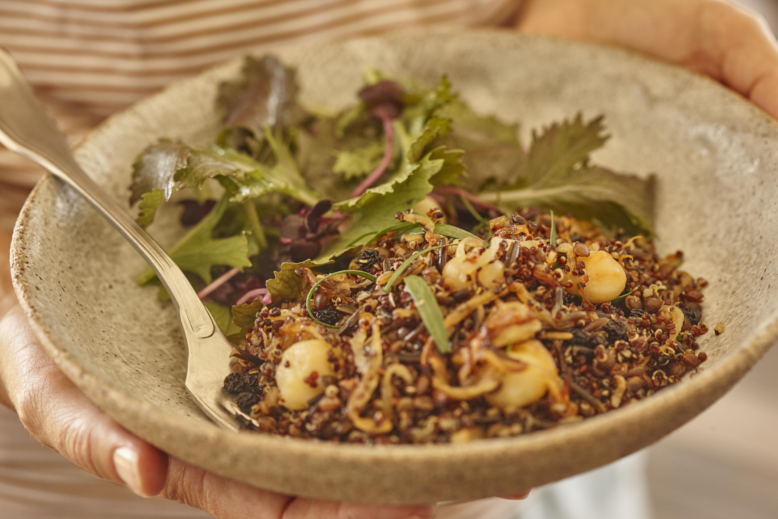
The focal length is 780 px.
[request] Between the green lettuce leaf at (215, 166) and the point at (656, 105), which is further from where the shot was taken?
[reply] It's the point at (656, 105).
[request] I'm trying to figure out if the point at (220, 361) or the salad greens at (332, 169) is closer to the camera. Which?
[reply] The point at (220, 361).
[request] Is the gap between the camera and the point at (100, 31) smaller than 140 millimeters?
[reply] Nope
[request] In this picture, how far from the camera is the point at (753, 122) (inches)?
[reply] Around 9.5 inches.
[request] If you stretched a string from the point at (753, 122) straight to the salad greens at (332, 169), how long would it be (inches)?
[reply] Roughly 5.3 inches.
